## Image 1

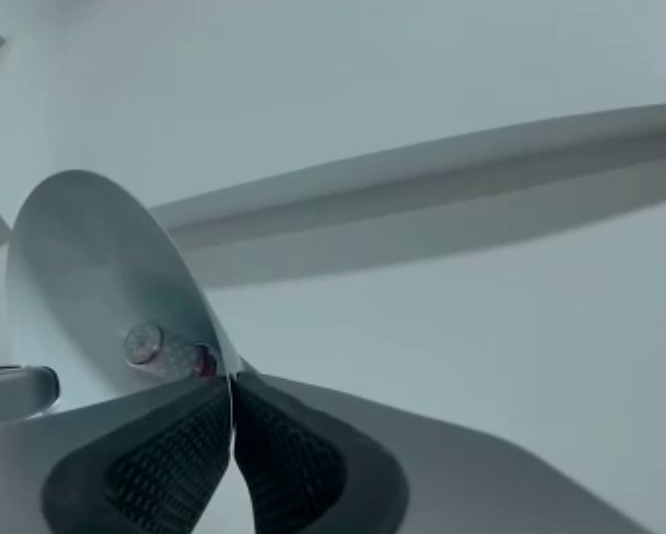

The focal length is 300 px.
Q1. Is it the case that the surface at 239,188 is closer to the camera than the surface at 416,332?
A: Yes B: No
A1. A: Yes

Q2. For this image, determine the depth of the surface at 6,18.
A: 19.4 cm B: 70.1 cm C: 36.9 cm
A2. C: 36.9 cm

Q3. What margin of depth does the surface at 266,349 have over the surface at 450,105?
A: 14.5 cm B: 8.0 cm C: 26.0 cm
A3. A: 14.5 cm

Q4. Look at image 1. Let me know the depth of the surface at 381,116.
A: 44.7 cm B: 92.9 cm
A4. A: 44.7 cm

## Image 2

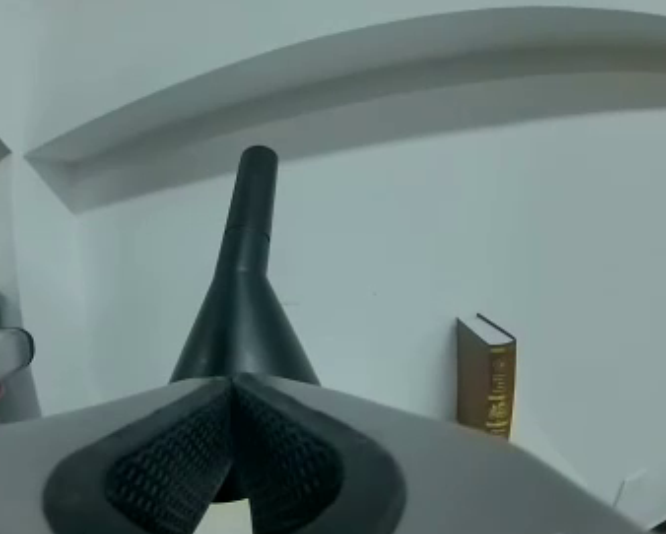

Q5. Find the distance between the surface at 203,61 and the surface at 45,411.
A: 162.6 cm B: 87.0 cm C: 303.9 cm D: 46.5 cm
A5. B: 87.0 cm

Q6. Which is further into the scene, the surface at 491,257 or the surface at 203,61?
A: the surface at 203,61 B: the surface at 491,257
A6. B: the surface at 491,257

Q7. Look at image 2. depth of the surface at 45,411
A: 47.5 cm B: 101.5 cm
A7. A: 47.5 cm

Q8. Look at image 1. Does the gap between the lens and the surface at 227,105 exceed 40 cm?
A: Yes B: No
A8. A: Yes

